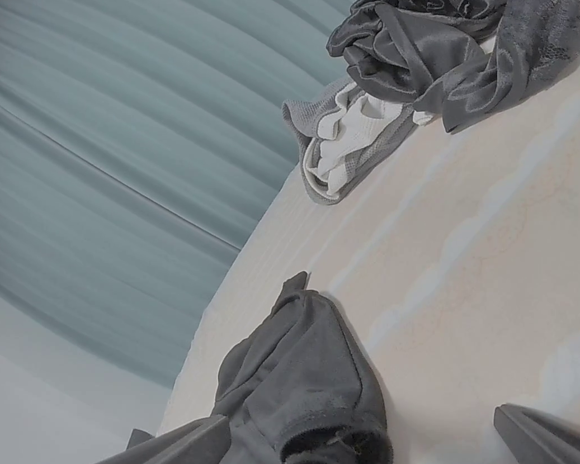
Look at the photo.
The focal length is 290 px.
Tell me how far into the scene the point at (201, 143) sits, measured from the camera. Answer in cm. Digits only.
153

Need depth of the point at (566, 171) from the camera. Answer in cm. Digits only.
8

what depth is the point at (173, 129) at
Answer in cm. Digits only.
150

the depth at the point at (203, 128)? Answer in cm. Digits only.
150

Can you estimate how far the point at (201, 143) is from the point at (418, 277)? Answer in cm. Digits only.
157

What is the distance between the camera and the point at (418, 277)? Answer in cm. Digits only.
14

Is the point at (259, 34) nearer than 230cm to the camera or not?
yes

the depth at the point at (559, 95)? Answer in cm. Digits only.
10

